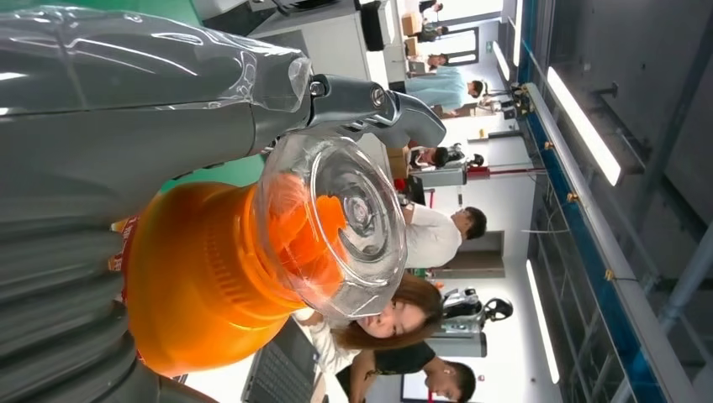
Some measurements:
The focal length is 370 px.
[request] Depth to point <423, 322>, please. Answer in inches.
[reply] around 40.8 in
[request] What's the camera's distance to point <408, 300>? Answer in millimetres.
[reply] around 1032 mm
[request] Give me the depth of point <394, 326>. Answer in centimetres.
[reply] around 104.0 cm
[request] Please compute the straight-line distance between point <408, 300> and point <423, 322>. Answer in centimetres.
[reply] around 8.0 cm
